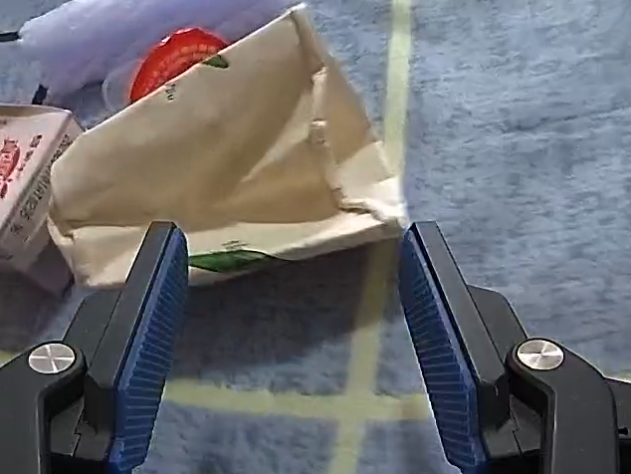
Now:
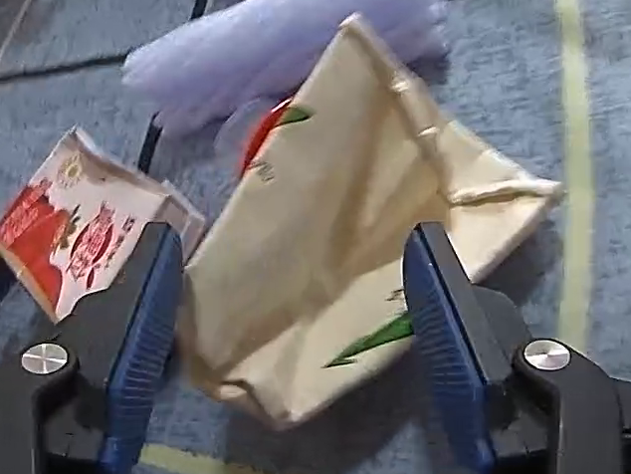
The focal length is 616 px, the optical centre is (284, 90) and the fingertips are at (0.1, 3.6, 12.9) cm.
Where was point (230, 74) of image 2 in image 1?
[108, 41]
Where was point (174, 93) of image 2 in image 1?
[60, 56]
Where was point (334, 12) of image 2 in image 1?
out of view
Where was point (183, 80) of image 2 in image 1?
[68, 44]
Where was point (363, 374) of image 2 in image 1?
[199, 283]
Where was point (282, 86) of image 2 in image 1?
[148, 52]
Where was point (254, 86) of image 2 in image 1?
[127, 53]
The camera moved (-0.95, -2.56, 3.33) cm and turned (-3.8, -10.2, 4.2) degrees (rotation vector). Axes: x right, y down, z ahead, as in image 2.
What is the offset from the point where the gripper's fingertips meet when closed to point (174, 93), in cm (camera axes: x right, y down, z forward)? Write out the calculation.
Match in image 1: (60, 56)
Lens distortion: small
With the camera's turn undone = (60, 56) rotated by (3.8, 10.2, -4.2) degrees = (174, 29)
Shift in y = 29 - 93 = -64 px
Pixels from centre = 29 - 90 = -61 px
Depth = (focal length * move down - pixels from centre * move ahead) / shift = (616 * (-2.56) - (-61) * 3.33) / (-64) = (-1576.96 - (-203.13)) / (-64) = -1373.83 / (-64) = 21.5 cm
Right of the camera = (x - centre x) * depth / focal length = (174 - 284) * 21.5 / 616 = -3.8 cm
Down from the camera = (y - centre y) * depth / focal length = (93 - 90) * 21.5 / 616 = 0.1 cm
Offset = (right, down, depth) - fingertips = (-3.8, 0.1, 21.5) - (0.1, 3.6, 12.9) = (-3.9, -3.5, 8.6) cm
Between the fingers? no
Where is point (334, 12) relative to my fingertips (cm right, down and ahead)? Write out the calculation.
Match in image 1: out of view, so can't triangulate
Depth by eye: about 18.5 cm
Right of the camera = (x - centre x) * depth / focal length = (334 - 284) * 18.5 / 616 = 1.5 cm
Down from the camera = (y - centre y) * depth / focal length = (12 - 90) * 18.5 / 616 = -2.3 cm
Offset = (right, down, depth) - fingertips = (1.5, -2.3, 18.5) - (0.1, 3.6, 12.9) = (1.4, -5.9, 5.6) cm
Between the fingers? no
